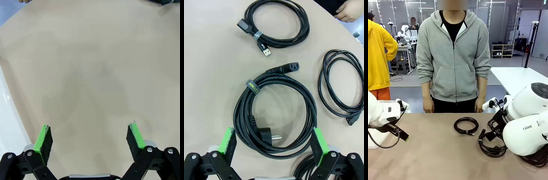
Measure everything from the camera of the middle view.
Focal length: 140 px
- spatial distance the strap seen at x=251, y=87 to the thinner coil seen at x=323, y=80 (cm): 16.1
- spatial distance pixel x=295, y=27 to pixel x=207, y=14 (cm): 21.4
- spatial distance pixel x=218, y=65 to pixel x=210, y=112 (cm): 9.2
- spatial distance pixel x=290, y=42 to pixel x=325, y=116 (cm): 17.3
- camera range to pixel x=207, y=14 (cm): 25.8
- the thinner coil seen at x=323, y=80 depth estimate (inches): 11.4
